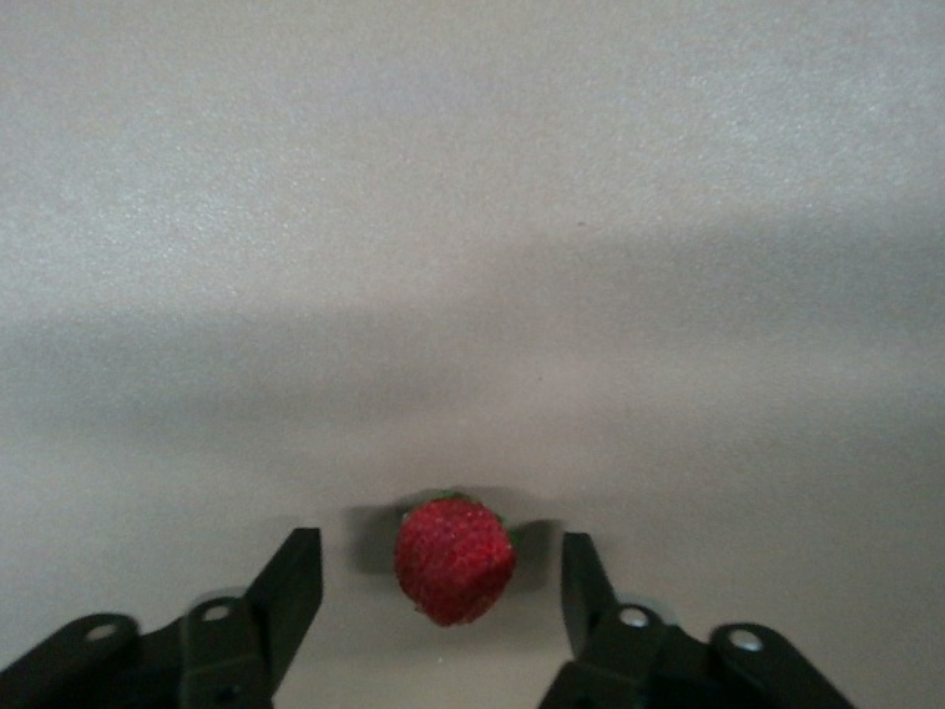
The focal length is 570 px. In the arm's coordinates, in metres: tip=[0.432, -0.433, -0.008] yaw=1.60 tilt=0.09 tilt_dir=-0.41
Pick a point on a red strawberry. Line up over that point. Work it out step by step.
Red strawberry: at (454, 559)
Spot straight below the gripper: (441, 577)
Gap right in the picture ≈ 0.006 m
Gap up in the picture ≈ 0.019 m
Picture right, in the arm's axes = (cos(yaw), sin(yaw)) = (cos(1.60), sin(1.60)) = (-0.029, 1.000)
Picture up, in the arm's axes = (-sin(yaw), cos(yaw)) = (-1.000, -0.029)
Move = gap right × picture right + gap up × picture up = 0.006 × (-0.029, 1.000) + 0.019 × (-1.000, -0.029) = (-0.019, 0.005) m
Goal = tip + move = (0.432, -0.433) + (-0.019, 0.005) = (0.413, -0.428) m
Length of the move = √((-0.019)² + 0.005²) = 0.01965 m
Lined up already (within 0.02 m)? 0.01965 < 0.02, so yes
